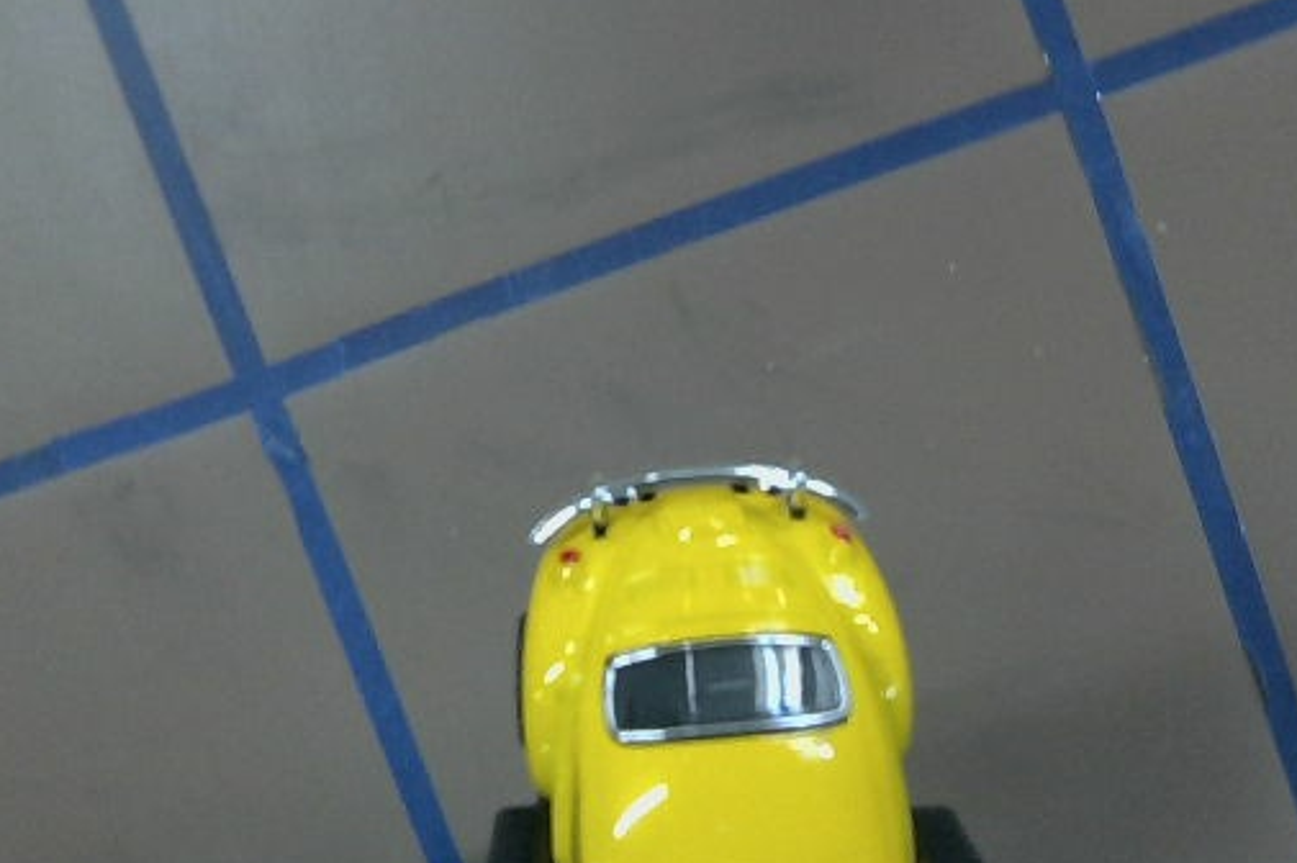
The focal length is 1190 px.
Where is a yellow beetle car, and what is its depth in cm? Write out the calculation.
Location: (715, 676)
Endpoints: (529, 769), (901, 760)
Size in pixels = √((901 - 529)² + (769 - 760)²) = 372 px
Real size ≈ 4.5 cm
Depth = focal length · real size / size in pixels = 1190 · 4.5 / 372 = 14.4 cm
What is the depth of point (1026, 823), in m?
0.336
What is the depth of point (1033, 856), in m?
0.336
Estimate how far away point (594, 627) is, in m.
0.141
